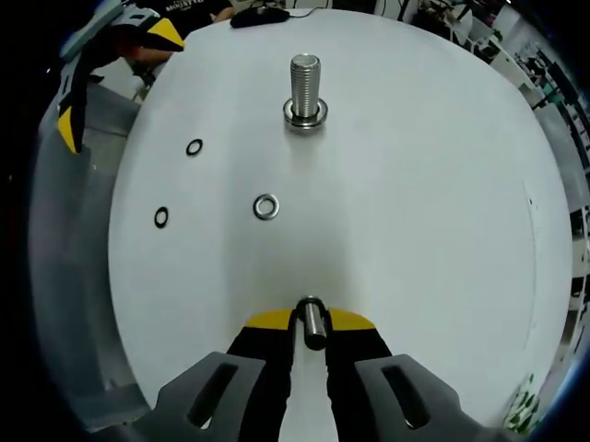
**Question:** How far does the camera sit from the spot at pixel (209, 339)?
[A] 6.0 cm
[B] 12.0 cm
**Answer:** B

**Question:** How far does the camera sit from the spot at pixel (428, 263)?
[A] 12.9 cm
[B] 19.4 cm
[C] 8.6 cm
[D] 5.8 cm
**Answer:** A

**Question:** How far does the camera sit from the spot at pixel (342, 118)?
[A] 8.0 cm
[B] 2.2 cm
[C] 4.2 cm
[D] 15.1 cm
**Answer:** D

**Question:** How far does the camera sit from the spot at pixel (268, 225)?
[A] 13.5 cm
[B] 42.3 cm
[C] 7.7 cm
[D] 23.9 cm
**Answer:** A

**Question:** How far does the camera sit from the spot at pixel (348, 228)?
[A] 26.0 cm
[B] 13.4 cm
**Answer:** B

**Question:** How far does the camera sit from the spot at pixel (305, 354)?
[A] 46.9 cm
[B] 11.9 cm
[C] 23.6 cm
[D] 93.1 cm
**Answer:** B

**Question:** Give me the depth of the spot at pixel (253, 145).
[A] 14.7 cm
[B] 7.2 cm
**Answer:** A

